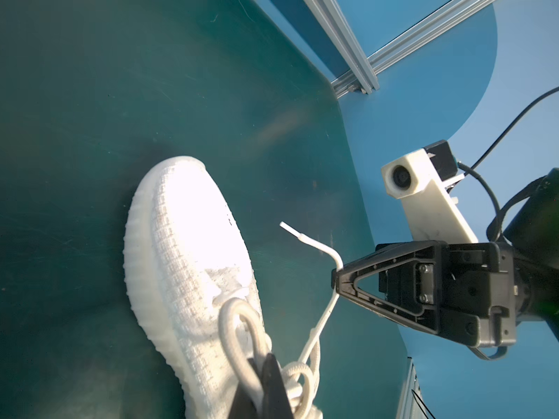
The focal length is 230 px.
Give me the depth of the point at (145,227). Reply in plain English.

The camera is separated from the point at (145,227) by 12.7 centimetres.

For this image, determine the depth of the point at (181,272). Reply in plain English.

The range from the camera to the point at (181,272) is 12.4 centimetres.

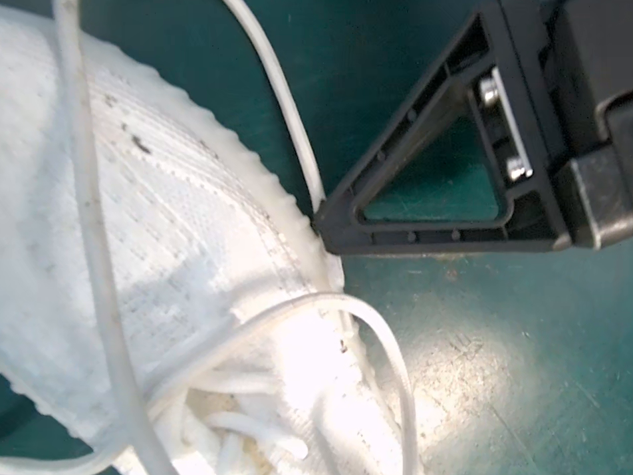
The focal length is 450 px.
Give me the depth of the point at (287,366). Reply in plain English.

The camera is separated from the point at (287,366) by 13.8 centimetres.

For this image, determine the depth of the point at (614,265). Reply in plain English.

The range from the camera to the point at (614,265) is 20.6 centimetres.

